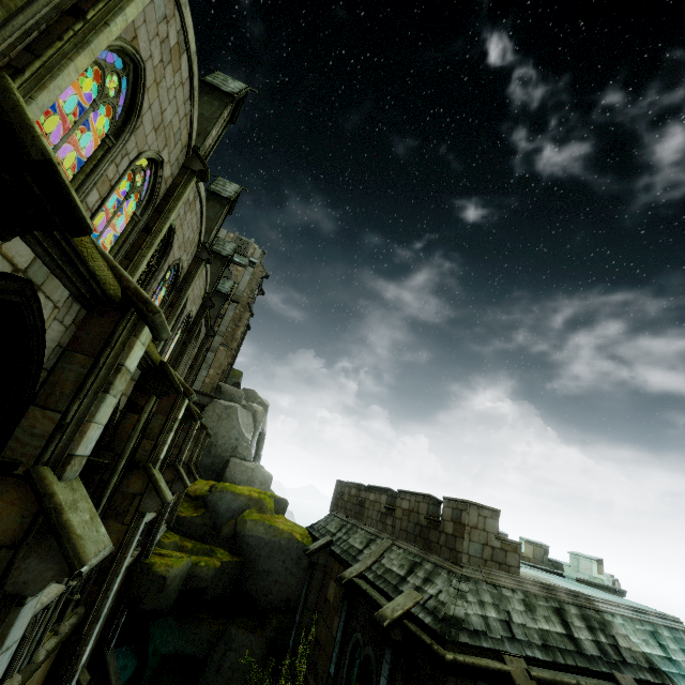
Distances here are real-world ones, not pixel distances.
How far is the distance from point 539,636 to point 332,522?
12922mm

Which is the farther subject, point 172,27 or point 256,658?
point 256,658

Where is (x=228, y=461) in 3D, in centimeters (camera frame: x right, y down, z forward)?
(-902, 945, 2711)

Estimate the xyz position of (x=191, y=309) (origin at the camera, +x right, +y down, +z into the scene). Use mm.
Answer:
(-9327, -2010, 21094)

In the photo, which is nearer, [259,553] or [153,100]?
[153,100]

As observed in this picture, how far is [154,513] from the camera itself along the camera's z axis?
1353 cm

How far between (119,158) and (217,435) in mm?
23430

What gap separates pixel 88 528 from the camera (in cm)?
390

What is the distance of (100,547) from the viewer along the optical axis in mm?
3926

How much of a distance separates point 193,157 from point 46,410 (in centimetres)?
1153

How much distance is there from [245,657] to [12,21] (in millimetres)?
22724

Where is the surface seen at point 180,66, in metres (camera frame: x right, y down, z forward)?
(-4.61, -7.84, 9.74)

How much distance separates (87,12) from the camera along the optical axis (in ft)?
18.9

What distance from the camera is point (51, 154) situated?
183 centimetres

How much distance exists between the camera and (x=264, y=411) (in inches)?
1533

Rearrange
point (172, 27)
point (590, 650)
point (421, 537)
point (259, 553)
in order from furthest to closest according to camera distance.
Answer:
point (259, 553)
point (421, 537)
point (590, 650)
point (172, 27)

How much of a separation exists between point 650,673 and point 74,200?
55.6ft

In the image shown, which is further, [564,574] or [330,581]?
[564,574]

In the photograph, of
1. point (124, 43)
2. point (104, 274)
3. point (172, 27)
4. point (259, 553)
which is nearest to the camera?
point (104, 274)

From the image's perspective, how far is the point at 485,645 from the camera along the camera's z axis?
8703 millimetres

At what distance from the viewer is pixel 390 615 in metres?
10.1

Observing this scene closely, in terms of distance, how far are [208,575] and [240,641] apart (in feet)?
12.8

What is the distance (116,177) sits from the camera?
344 inches
